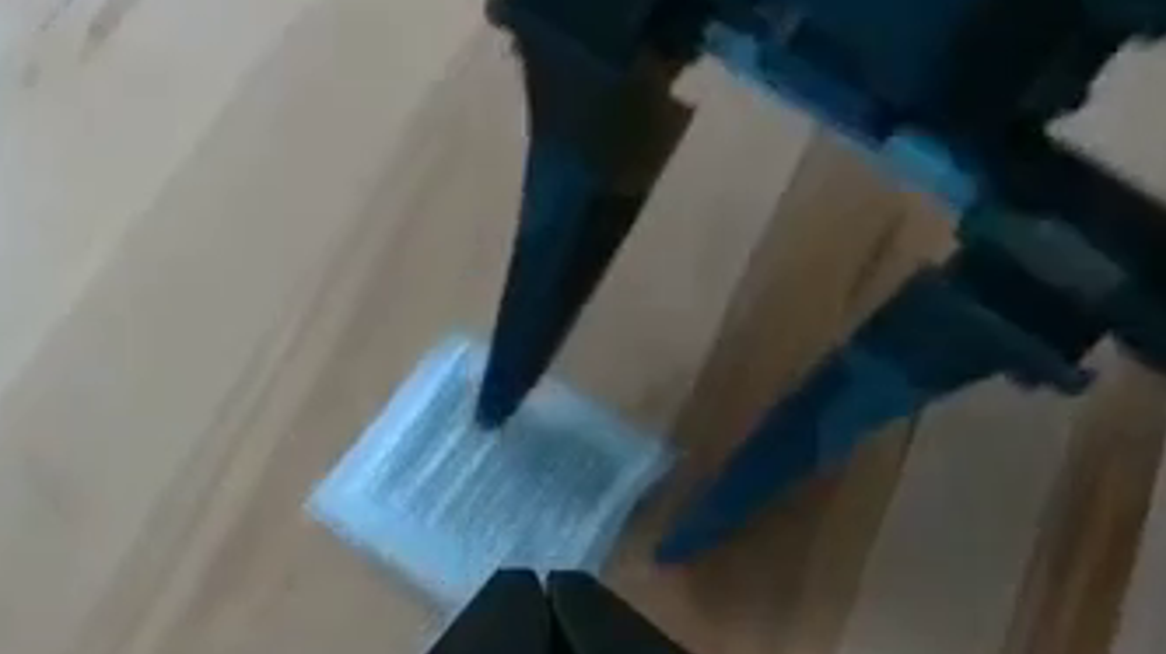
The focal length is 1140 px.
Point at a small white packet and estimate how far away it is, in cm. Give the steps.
Pixel: (456, 498)
Opposite edges: (382, 412), (605, 557)
Span in the image = √((605 − 382)² + (557 − 412)²) = 266 px
Real span ≈ 5.5 cm
Depth = focal length × real span ÷ span in the image = 1140 × 5.5 ÷ 266 = 23.6 cm
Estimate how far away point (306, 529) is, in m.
0.227
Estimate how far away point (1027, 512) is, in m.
0.216
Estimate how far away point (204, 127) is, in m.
0.280
